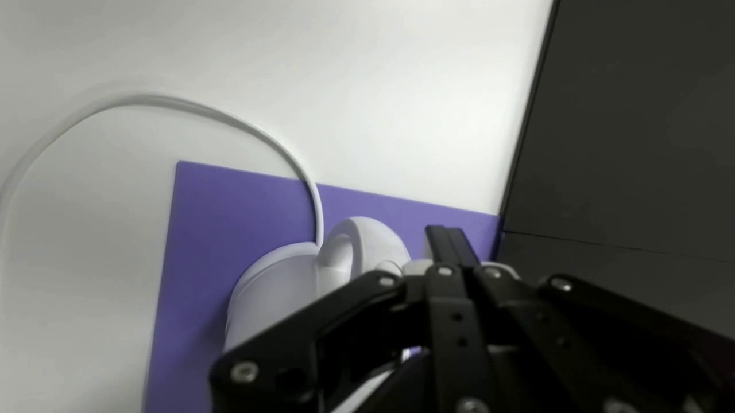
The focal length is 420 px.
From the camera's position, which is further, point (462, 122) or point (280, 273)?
point (462, 122)

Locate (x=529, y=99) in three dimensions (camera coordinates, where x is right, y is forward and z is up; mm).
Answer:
(147, 386, 100)

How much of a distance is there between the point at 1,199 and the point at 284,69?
0.755ft

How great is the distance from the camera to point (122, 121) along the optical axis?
0.318 meters

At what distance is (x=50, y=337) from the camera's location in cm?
34.1

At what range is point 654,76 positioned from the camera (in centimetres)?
40.5

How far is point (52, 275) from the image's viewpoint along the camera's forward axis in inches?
13.03

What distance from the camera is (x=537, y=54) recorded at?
378 mm

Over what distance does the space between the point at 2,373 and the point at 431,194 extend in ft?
1.258

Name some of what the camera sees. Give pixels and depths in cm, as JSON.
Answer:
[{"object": "kettle", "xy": [275, 287], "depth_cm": 30.3}]

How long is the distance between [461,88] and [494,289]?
0.936 ft

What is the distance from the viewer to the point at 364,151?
363mm

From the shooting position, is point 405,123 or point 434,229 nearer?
point 434,229

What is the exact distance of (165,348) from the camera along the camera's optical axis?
14.29 inches

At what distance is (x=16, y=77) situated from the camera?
0.297 metres

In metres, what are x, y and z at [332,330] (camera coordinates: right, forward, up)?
(-0.009, 0.099, -0.029)

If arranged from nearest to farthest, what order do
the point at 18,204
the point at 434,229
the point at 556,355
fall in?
1. the point at 556,355
2. the point at 434,229
3. the point at 18,204

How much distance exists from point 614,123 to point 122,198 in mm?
442
